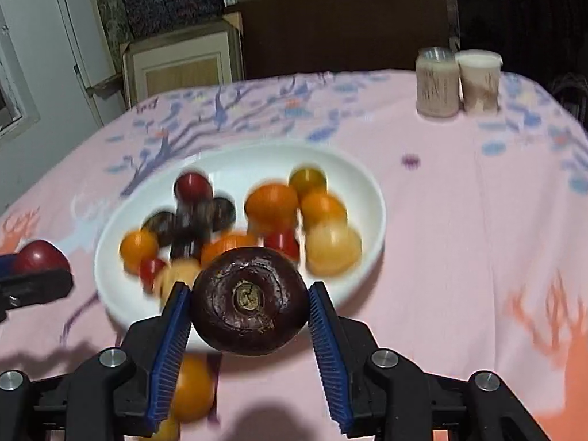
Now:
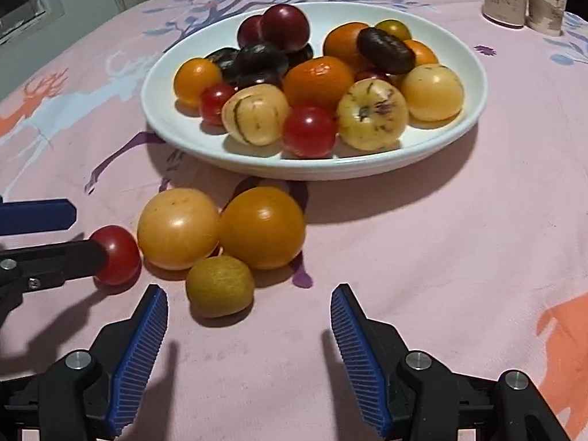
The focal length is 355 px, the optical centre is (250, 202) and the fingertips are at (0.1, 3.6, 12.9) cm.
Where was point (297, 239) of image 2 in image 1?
[208, 398]
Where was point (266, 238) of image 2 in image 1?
[183, 399]
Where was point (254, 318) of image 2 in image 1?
out of view
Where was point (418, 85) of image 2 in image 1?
[316, 244]
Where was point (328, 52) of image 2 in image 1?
[247, 212]
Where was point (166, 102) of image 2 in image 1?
[115, 268]
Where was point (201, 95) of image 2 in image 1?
[140, 264]
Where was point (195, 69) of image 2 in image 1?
[134, 240]
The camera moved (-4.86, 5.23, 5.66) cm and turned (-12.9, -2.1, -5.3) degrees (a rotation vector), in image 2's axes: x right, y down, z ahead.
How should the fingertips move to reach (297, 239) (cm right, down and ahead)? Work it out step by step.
Same point in image 1: (208, 398)
Lens distortion: too large to triangulate
Depth by eye ~ 15.0 cm
Right of the camera = (x - centre x) * depth / focal length = (297 - 250) * 15.0 / 355 = 2.0 cm
Down from the camera = (y - centre y) * depth / focal length = (239 - 202) * 15.0 / 355 = 1.6 cm
From the fingertips = (right, down, depth) - fingertips = (2.0, 1.6, 15.0) - (0.1, 3.6, 12.9) = (1.9, -2.0, 2.1) cm
Is that point where the fingertips would close? no
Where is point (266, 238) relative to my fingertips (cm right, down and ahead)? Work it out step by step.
Same point in image 1: (183, 399)
Lens distortion: too large to triangulate
Depth by eye ~ 14.5 cm
Right of the camera = (x - centre x) * depth / focal length = (266 - 250) * 14.5 / 355 = 0.7 cm
Down from the camera = (y - centre y) * depth / focal length = (238 - 202) * 14.5 / 355 = 1.5 cm
From the fingertips = (right, down, depth) - fingertips = (0.7, 1.5, 14.5) - (0.1, 3.6, 12.9) = (0.6, -2.1, 1.6) cm
Is that point where the fingertips would close? no
